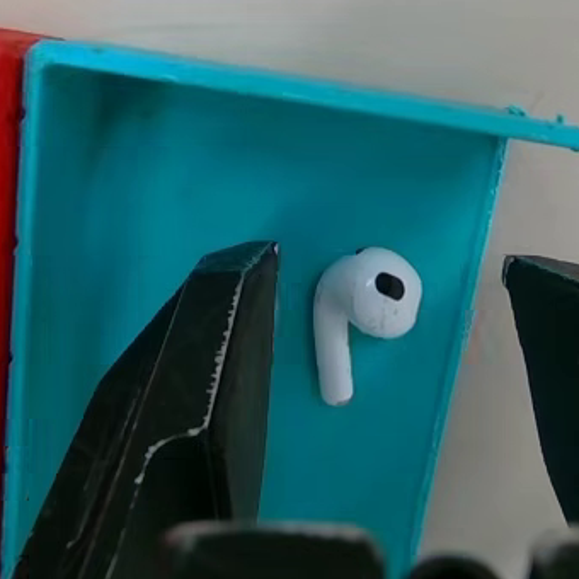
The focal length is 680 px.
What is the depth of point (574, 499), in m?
0.078
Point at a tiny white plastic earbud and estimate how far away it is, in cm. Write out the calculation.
Pixel: (360, 321)
Opposite edges: (315, 360), (403, 259)
Span in pixels = √((403 - 315)² + (360 - 259)²) = 134 px
Real span ≈ 2.4 cm
Depth = focal length · real span / span in pixels = 680 · 2.4 / 134 = 12.2 cm
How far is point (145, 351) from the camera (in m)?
0.070
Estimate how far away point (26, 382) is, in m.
0.092
